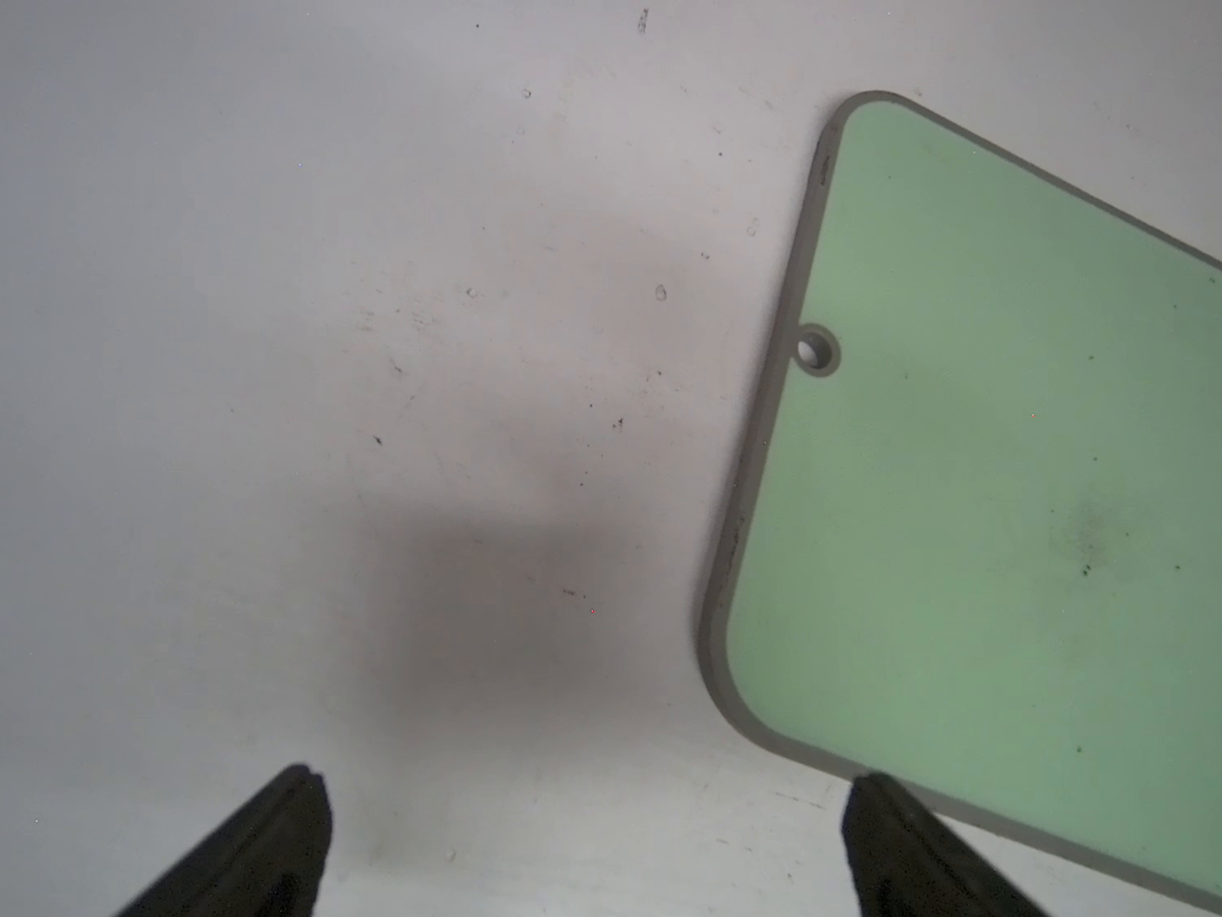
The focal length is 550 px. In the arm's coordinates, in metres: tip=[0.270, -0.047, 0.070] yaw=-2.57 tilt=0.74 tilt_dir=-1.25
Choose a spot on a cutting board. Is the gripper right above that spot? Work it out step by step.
Cutting board: pixel (1050, 428)
Where the gripper would land: (550, 734)
Gap right in the image ≈ 0.182 m
Gap up in the image ≈ 0.092 m
Image right, in the arm's axes = (cos(yaw), sin(yaw)) = (cos(-2.57), sin(-2.57)) = (-0.841, -0.541)
Image up, in the arm's axes = (-sin(yaw), cos(yaw)) = (0.541, -0.841)
Move = gap right × image right + gap up × image up = 0.182 × (-0.841, -0.541) + 0.092 × (0.541, -0.841) = (-0.103, -0.176) m
New position = tip + move = (0.270, -0.047) + (-0.103, -0.176) = (0.167, -0.223) m
Distance to move = √((-0.103)² + (-0.176)²) = 0.204 m
Lined up (within 0.02 m)? 0.204 ≥ 0.02, so no
